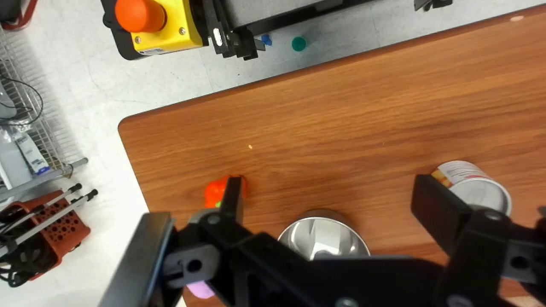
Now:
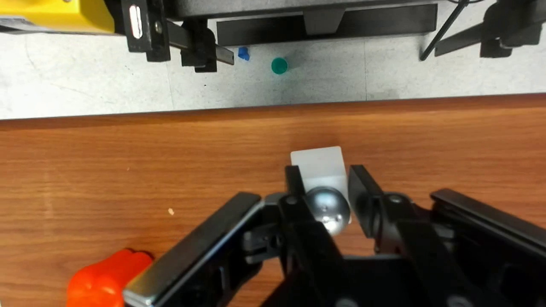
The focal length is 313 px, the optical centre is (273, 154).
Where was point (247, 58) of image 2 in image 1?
[270, 43]
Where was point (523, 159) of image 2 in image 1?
[457, 68]
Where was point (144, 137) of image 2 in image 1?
[227, 104]
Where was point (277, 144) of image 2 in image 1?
[307, 91]
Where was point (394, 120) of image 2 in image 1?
[374, 61]
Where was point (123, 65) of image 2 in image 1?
[168, 72]
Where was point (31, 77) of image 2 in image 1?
[98, 98]
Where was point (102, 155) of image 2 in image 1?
[204, 120]
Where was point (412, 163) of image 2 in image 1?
[390, 85]
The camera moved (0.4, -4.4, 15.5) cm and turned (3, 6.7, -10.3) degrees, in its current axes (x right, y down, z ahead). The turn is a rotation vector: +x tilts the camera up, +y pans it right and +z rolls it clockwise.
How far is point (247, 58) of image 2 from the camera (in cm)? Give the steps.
Same point in image 1: (270, 43)
Lens distortion: small
With the camera's turn undone = (270, 43) rotated by (-3, -6.7, 10.3) degrees = (252, 59)
Parallax in x = 252 - 247 = 5 px, too small to triangulate
Estimated depth: about 94.1 cm
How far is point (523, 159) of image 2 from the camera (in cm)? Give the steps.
Same point in image 1: (457, 68)
Lens distortion: small
With the camera's turn undone = (457, 68) rotated by (-3, -6.7, 10.3) degrees = (419, 118)
Parallax in x = 419 - 523 = -104 px
Pixels from centre = 419 - 273 = 146 px
Depth = (focal length * move right - pixels from centre * move ahead) / parallax = (313 * 0.4 - 146 * 15.5) / (-104) = (125.2 - 2263) / (-104) = -2137.8 / (-104) = 20.6 cm
